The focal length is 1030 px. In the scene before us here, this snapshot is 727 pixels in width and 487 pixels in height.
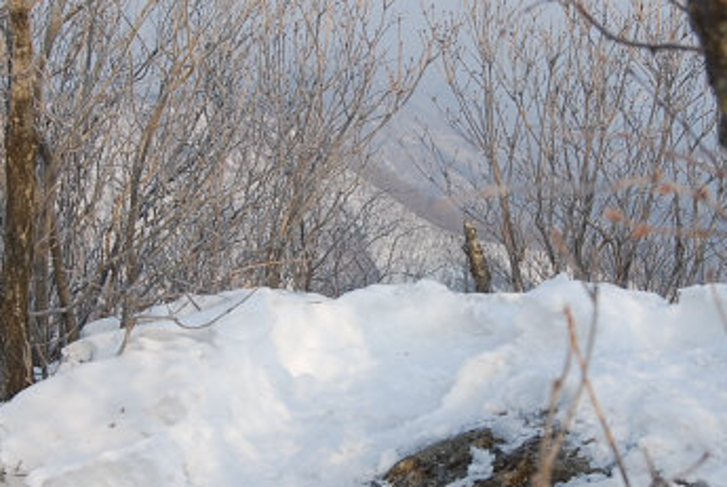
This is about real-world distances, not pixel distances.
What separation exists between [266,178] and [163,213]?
1981 mm

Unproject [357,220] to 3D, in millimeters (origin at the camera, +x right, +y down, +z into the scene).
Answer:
(-65, -276, 12529)

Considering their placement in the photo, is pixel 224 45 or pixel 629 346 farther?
pixel 224 45

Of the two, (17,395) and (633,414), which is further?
(17,395)

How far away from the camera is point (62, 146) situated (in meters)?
4.56

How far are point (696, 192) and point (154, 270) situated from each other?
528 cm

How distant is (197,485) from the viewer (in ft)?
11.7

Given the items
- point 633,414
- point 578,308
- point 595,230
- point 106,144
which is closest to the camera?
point 633,414

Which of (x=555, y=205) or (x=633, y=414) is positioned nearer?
(x=633, y=414)

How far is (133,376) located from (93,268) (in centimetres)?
152

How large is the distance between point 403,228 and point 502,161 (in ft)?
21.8

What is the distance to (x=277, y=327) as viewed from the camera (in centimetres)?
429

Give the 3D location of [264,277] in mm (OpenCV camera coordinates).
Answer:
(-727, 254, 7699)

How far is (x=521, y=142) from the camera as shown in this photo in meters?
8.61

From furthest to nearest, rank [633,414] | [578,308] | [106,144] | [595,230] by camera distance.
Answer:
[595,230] → [106,144] → [578,308] → [633,414]

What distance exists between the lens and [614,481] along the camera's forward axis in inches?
120

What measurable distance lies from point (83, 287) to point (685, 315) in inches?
121

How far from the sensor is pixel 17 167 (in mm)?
3850

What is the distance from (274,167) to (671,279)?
3.76 m

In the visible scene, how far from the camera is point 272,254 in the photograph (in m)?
8.15

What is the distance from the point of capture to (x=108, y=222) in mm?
5745

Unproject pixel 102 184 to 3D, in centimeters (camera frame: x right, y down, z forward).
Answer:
(-149, -34, 601)

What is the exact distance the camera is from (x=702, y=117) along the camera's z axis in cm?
784
